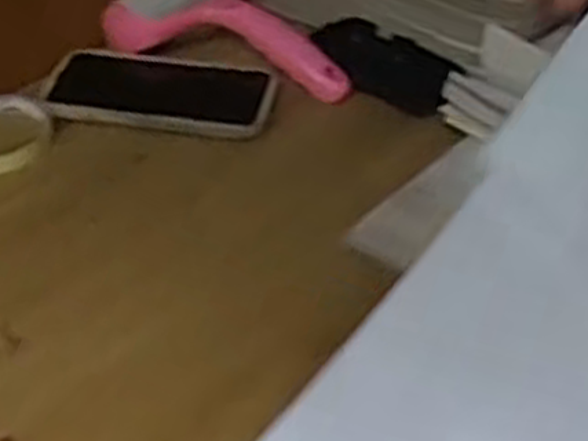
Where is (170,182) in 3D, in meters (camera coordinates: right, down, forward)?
(-0.080, -0.024, 0.678)

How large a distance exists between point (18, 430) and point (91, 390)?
4.5 centimetres

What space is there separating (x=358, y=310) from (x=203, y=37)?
0.285m

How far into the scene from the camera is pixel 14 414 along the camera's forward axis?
0.528 meters

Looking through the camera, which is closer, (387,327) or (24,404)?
(387,327)

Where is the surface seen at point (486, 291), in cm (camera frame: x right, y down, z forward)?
(7.1, 2.6, 40.6)

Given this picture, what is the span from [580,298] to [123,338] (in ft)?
0.899

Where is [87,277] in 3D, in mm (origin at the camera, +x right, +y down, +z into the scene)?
(-120, 33, 609)

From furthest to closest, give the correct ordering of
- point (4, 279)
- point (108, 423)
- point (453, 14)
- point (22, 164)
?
1. point (453, 14)
2. point (22, 164)
3. point (4, 279)
4. point (108, 423)

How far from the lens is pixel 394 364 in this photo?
425 mm

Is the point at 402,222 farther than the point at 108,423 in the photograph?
Yes

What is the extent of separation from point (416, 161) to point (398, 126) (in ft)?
0.121

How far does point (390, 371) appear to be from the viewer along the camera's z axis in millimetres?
425

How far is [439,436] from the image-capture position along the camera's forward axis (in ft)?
1.329

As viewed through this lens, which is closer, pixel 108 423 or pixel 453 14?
pixel 108 423

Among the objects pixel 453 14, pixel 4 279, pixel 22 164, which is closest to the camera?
pixel 4 279

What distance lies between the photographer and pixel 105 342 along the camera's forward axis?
572mm

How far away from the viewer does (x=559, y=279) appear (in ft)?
1.270

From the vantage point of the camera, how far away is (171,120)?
2.362 ft

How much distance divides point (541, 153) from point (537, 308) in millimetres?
56

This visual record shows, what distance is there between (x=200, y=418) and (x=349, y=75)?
1.073ft

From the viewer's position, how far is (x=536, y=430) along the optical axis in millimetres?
385

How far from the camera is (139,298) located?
23.41 inches
